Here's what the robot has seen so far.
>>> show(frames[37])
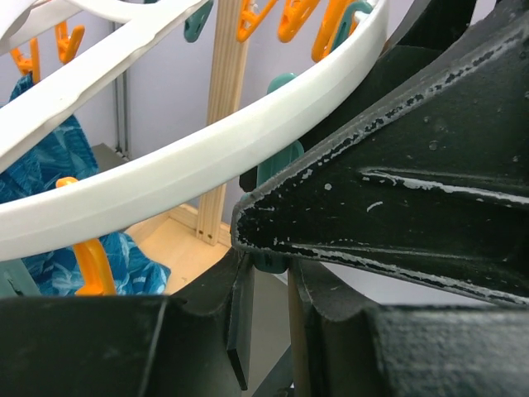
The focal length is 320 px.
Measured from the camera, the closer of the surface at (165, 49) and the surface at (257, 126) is the surface at (257, 126).
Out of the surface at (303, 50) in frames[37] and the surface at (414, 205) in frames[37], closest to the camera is the surface at (414, 205) in frames[37].
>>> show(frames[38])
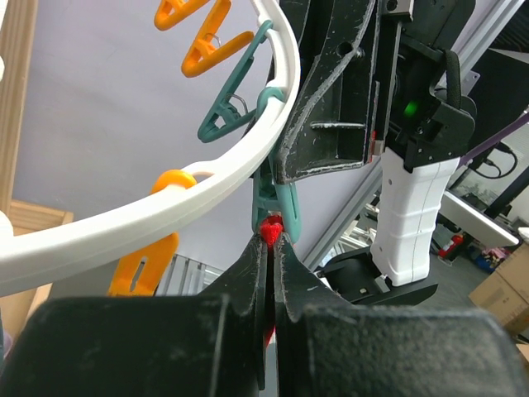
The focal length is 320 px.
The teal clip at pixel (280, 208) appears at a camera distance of 153 millimetres.
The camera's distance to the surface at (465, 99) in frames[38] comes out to 276 millimetres.
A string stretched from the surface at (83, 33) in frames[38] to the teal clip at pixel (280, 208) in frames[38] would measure 513 millimetres.
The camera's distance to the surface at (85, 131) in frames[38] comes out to 564 millimetres.
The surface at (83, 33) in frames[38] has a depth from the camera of 489 millimetres.
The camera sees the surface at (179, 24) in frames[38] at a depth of 498 millimetres.
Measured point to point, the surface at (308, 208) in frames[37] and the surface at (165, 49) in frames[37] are 697 millimetres apart.
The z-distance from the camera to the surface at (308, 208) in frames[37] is 76 millimetres.
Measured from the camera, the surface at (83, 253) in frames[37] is 95 millimetres away.
